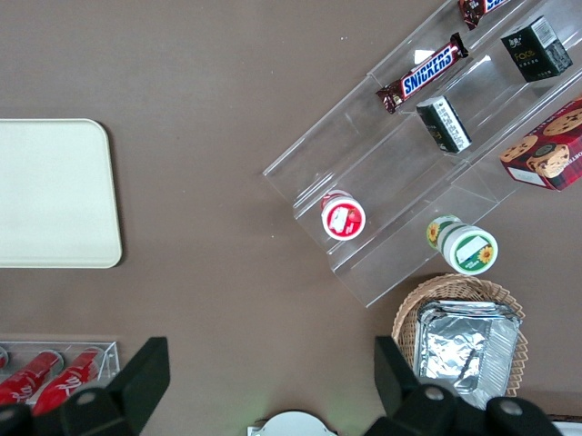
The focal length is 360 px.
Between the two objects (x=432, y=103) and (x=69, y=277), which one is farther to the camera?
(x=69, y=277)

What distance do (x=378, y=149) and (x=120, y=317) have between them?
1.804 ft

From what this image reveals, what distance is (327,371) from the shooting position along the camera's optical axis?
0.682 m

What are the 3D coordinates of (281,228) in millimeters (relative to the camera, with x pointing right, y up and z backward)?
(-26, -22, -614)

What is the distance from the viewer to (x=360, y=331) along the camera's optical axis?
2.167 ft

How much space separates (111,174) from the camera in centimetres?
59.8

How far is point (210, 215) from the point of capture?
61.2cm

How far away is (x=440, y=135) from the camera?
1.450ft

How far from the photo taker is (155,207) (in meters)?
0.612

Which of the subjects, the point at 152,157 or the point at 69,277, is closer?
the point at 152,157

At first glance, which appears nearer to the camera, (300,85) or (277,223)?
(300,85)

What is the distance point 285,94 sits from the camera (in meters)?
0.560

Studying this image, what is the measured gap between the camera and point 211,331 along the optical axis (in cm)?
66.8

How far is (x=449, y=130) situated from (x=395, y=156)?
158mm

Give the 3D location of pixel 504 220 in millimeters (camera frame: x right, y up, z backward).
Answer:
(346, -8, -605)

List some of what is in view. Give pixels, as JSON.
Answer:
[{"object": "cream tray", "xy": [51, 191]}]

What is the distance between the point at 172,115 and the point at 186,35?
120 millimetres

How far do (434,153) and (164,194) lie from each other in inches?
17.67
